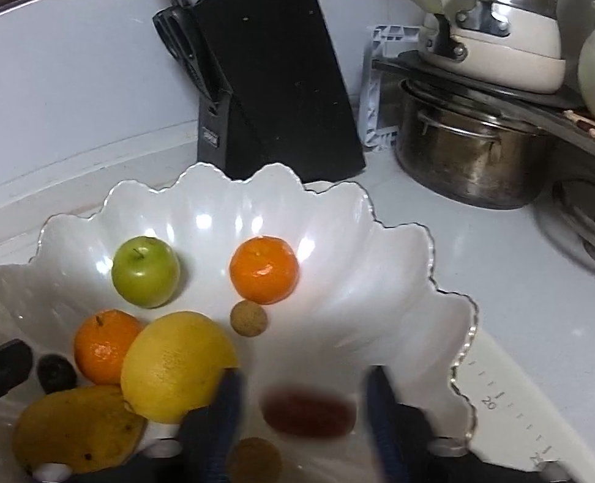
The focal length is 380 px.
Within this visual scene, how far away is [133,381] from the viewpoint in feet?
0.517

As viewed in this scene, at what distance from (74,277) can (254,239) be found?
0.452 feet

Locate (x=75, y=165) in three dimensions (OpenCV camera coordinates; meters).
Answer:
(-0.246, -0.090, 0.364)

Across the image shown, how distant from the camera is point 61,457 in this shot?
0.128 m

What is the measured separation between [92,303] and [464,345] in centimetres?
24.2

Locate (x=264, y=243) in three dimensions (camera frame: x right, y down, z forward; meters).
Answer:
(-0.022, 0.001, 0.247)

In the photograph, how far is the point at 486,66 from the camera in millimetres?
305

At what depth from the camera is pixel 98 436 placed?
0.143 meters

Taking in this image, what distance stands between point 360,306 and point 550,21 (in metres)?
0.353

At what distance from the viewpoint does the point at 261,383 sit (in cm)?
20.8

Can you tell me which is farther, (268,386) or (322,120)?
(322,120)

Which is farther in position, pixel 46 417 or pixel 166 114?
pixel 166 114

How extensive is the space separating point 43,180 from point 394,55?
43.1 cm

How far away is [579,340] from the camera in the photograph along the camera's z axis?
0.230 meters

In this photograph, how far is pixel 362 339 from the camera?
21.8 cm

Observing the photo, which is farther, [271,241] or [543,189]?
[543,189]

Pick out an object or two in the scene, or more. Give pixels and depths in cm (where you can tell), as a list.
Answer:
- bowl (389,273): 22.5 cm
- blurred red fruit (308,412)

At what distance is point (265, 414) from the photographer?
189mm
